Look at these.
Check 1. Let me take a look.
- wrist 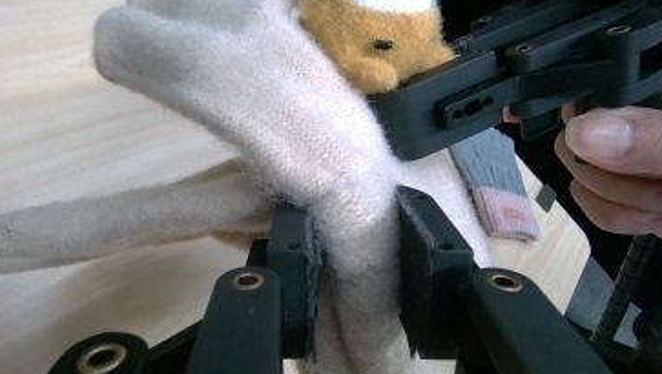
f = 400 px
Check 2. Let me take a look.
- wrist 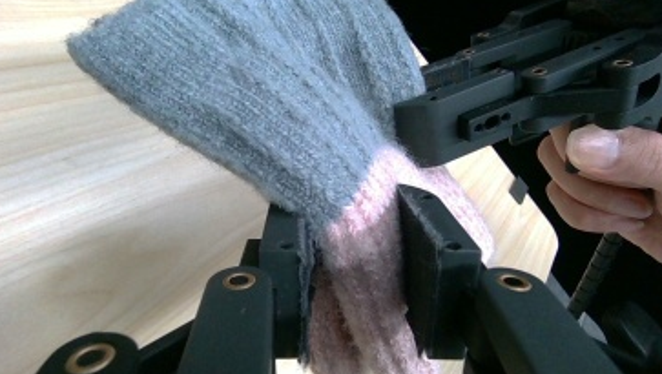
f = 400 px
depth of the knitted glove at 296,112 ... 0.093 metres.
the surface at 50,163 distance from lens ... 0.199 metres.
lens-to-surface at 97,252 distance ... 0.193 metres.
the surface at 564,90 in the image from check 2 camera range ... 0.125 metres.
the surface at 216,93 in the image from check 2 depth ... 0.088 metres.
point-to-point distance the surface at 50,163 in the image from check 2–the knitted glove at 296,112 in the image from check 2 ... 0.174 metres.
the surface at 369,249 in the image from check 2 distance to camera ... 0.092 metres.
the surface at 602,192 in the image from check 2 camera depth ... 0.188 metres.
